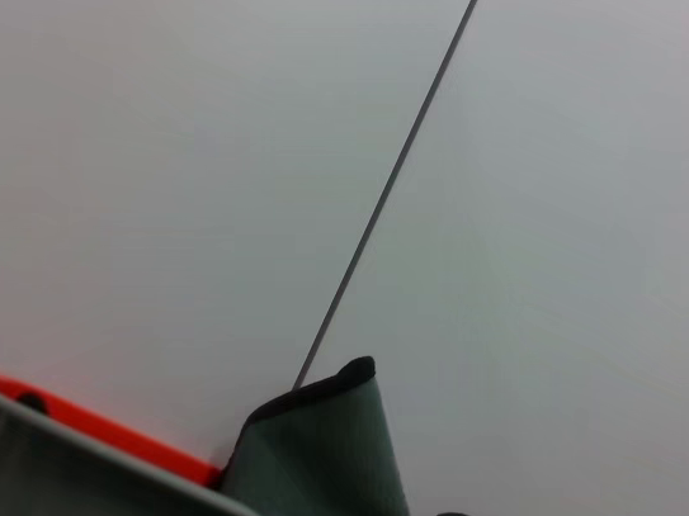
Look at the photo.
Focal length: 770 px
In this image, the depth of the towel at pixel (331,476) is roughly forty-one centimetres.
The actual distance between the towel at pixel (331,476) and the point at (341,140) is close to twenty centimetres.
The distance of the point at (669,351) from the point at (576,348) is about nine centimetres.
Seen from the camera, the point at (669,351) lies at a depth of fifty-seven centimetres.
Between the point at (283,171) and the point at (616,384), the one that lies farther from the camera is the point at (616,384).
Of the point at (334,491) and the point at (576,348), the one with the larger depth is the point at (576,348).
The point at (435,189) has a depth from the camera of fifty centimetres.
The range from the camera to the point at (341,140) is forty-eight centimetres.
